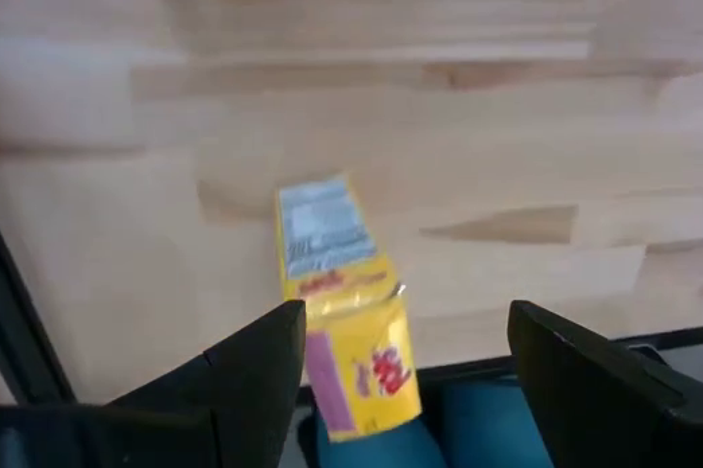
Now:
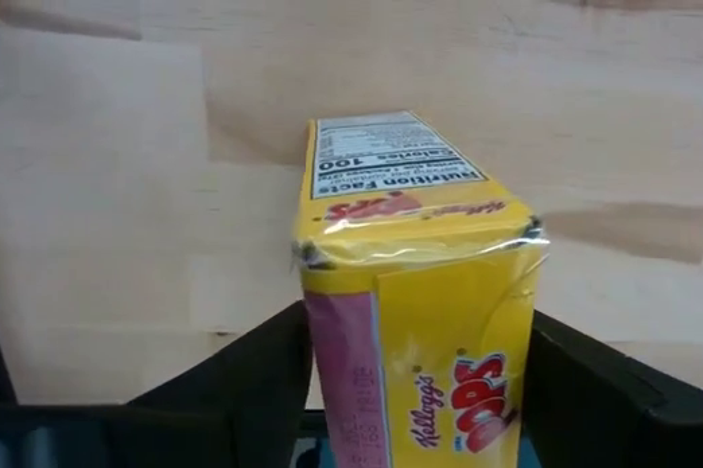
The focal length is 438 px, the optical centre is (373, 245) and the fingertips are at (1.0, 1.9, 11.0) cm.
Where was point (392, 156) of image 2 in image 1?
[329, 238]
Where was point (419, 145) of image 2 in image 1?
[343, 226]
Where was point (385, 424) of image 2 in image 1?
[341, 393]
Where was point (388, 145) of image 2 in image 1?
[326, 226]
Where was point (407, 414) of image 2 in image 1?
[353, 382]
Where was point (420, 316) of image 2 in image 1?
[347, 339]
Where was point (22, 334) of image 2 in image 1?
[78, 357]
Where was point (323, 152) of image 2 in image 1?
[288, 233]
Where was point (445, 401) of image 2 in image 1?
[370, 373]
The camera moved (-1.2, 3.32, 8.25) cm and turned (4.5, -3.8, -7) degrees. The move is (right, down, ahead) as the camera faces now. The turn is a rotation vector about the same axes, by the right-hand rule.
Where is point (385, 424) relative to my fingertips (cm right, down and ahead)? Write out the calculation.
In image 1: (341, 393)
Lens distortion: small
With the camera's turn undone = (341, 393) rotated by (-4.5, 3.8, 7) degrees = (349, 428)
Disparity in x = 349 - 385 = -36 px
Pixels from centre = 349 - 373 = -24 px
Depth = (focal length * move right - pixels from centre * move ahead) / disparity = (438 * (-1.2) - (-24) * 8.25) / (-36) = (-525.6 - (-198)) / (-36) = -327.6 / (-36) = 9.1 cm
Right of the camera = (x - centre x) * depth / focal length = (385 - 373) * 9.1 / 438 = 0.2 cm
Down from the camera = (y - centre y) * depth / focal length = (424 - 245) * 9.1 / 438 = 3.7 cm
From the fingertips = (right, down, depth) - fingertips = (0.2, 3.7, 9.1) - (1.0, 1.9, 11.0) = (-0.8, 1.8, -1.9) cm
Between the fingers? maybe
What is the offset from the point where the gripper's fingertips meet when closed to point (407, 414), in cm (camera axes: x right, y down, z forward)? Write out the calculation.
In image 1: (353, 382)
Lens distortion: small
With the camera's turn undone = (353, 382) rotated by (-4.5, 3.8, 7) degrees = (363, 419)
Disparity in x = 363 - 407 = -44 px
Pixels from centre = 363 - 373 = -10 px
Depth = (focal length * move right - pixels from centre * move ahead) / disparity = (438 * (-1.2) - (-10) * 8.25) / (-44) = (-525.6 - (-82.5)) / (-44) = -443.1 / (-44) = 10.1 cm
Right of the camera = (x - centre x) * depth / focal length = (407 - 373) * 10.1 / 438 = 0.8 cm
Down from the camera = (y - centre y) * depth / focal length = (414 - 245) * 10.1 / 438 = 3.9 cm
From the fingertips = (right, down, depth) - fingertips = (0.8, 3.9, 10.1) - (1.0, 1.9, 11.0) = (-0.2, 2.0, -0.9) cm
Between the fingers? maybe
